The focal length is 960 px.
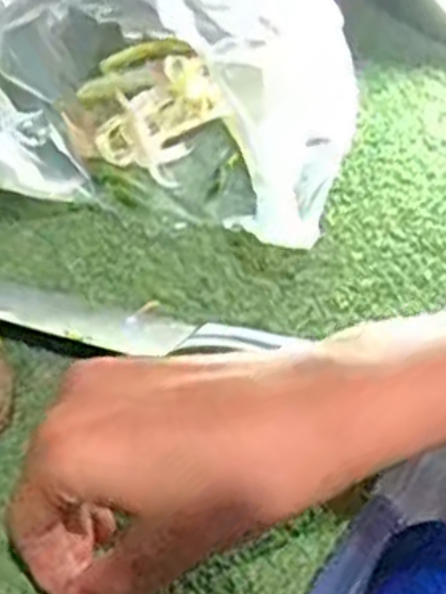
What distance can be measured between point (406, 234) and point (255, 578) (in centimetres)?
20.6

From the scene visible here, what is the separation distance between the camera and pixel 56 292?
46.3 centimetres

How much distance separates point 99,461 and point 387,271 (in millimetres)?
221

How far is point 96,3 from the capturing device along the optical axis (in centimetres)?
43.5

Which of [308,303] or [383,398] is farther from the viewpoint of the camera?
[308,303]

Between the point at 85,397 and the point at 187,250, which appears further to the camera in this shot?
the point at 187,250

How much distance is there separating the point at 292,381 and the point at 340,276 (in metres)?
0.184

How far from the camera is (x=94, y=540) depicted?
355mm

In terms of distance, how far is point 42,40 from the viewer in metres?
0.529

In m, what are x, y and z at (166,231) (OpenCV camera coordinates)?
(-0.028, -0.032, 0.488)

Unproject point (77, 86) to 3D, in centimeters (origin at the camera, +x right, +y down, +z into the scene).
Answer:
(-8.0, -11.7, 54.9)

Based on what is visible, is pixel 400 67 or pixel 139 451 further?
pixel 400 67

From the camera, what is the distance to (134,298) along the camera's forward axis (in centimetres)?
46.1

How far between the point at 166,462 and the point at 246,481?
0.025 meters

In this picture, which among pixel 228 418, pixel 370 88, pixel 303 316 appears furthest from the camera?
pixel 370 88

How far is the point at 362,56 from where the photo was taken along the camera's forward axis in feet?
1.918

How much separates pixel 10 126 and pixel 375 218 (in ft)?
0.615

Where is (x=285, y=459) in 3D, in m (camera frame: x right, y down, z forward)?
(0.019, 0.050, 0.289)

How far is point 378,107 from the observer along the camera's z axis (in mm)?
555

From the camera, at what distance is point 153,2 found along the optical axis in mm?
445

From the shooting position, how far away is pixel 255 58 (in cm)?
43.9

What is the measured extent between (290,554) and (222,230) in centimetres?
17.9

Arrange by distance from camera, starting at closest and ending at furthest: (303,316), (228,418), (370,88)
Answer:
(228,418) < (303,316) < (370,88)
